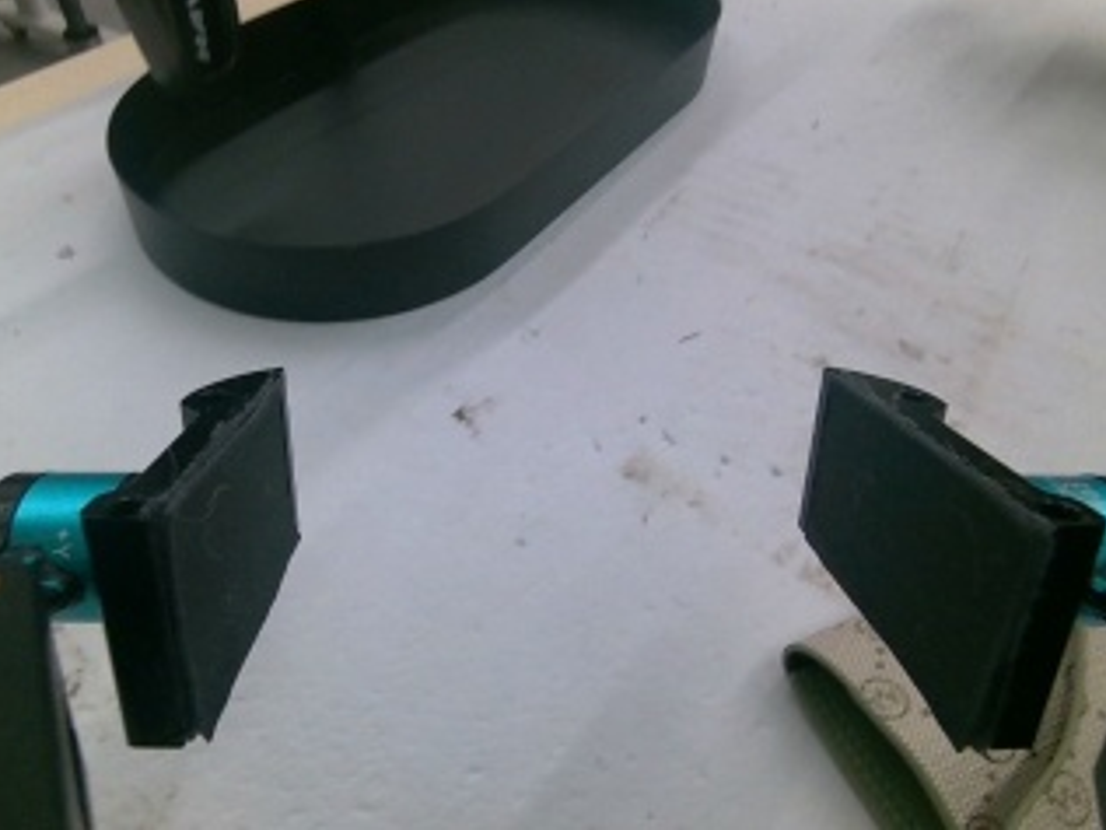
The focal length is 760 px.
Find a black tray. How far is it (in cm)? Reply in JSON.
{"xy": [435, 110], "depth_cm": 33.2}
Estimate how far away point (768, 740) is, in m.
0.16
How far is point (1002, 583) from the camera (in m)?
0.07
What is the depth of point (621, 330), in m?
0.24
